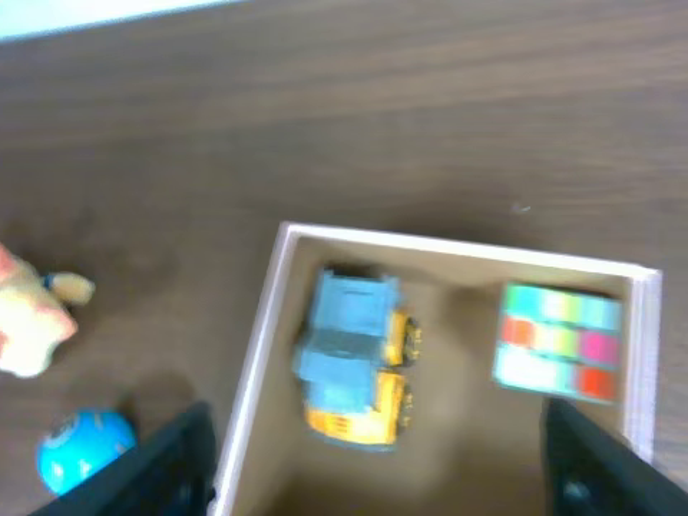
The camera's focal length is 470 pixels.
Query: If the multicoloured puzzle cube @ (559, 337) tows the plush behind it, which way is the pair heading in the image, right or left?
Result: right
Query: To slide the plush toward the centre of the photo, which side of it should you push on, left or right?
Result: left
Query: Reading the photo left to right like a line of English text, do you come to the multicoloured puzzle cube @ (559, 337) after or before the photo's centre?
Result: after
